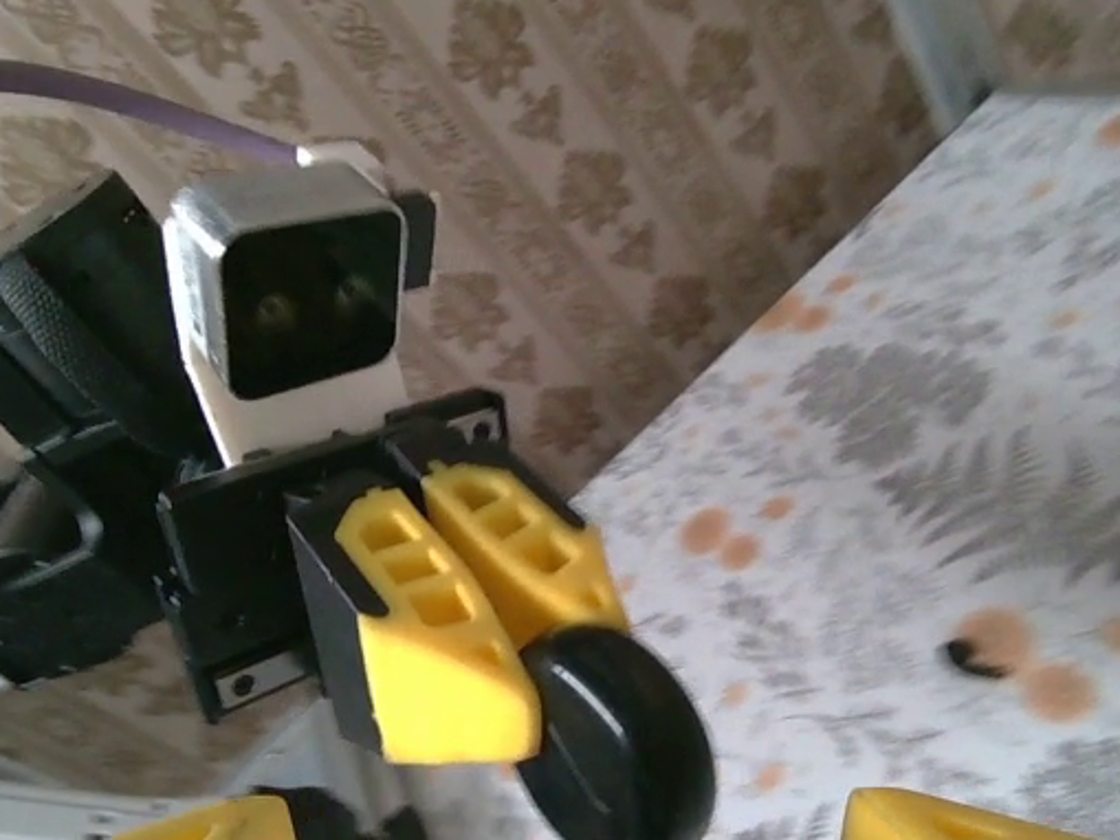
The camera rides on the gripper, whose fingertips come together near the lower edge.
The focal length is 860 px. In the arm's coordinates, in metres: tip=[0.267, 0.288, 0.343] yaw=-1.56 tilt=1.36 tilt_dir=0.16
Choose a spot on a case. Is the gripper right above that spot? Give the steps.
Case: pixel (619, 748)
Where the gripper would land: below the image
Gap right in the image ≈ -0.015 m
Gap up in the image ≈ 0.037 m
Image right, in the arm's axes = (cos(yaw), sin(yaw)) = (cos(-1.56), sin(-1.56)) = (0.011, -1.000)
Image up, in the arm's axes = (-sin(yaw), cos(yaw)) = (1.000, 0.011)
Move = gap right × image right + gap up × image up = -0.015 × (0.011, -1.000) + 0.037 × (1.000, 0.011) = (0.037, 0.015) m
Goal = tip + move = (0.267, 0.288) + (0.037, 0.015) = (0.304, 0.303) m
Distance to move = √(0.037² + 0.015²) = 0.040 m
Lined up (within 0.02 m)? 0.040 ≥ 0.02, so no
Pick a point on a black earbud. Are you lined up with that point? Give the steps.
Black earbud: pixel (969, 660)
Where the gripper would land: below the image
Gap right in the image ≈ 0.027 m
Gap up in the image ≈ 0.227 m
Image right, in the arm's axes = (cos(yaw), sin(yaw)) = (cos(-1.56), sin(-1.56)) = (0.011, -1.000)
Image up, in the arm's axes = (-sin(yaw), cos(yaw)) = (1.000, 0.011)
Move = gap right × image right + gap up × image up = 0.027 × (0.011, -1.000) + 0.227 × (1.000, 0.011) = (0.227, -0.025) m
Goal = tip + move = (0.267, 0.288) + (0.227, -0.025) = (0.494, 0.263) m
Distance to move = √(0.227² + (-0.025)²) = 0.228 m
Lined up (within 0.02 m)? 0.228 ≥ 0.02, so no
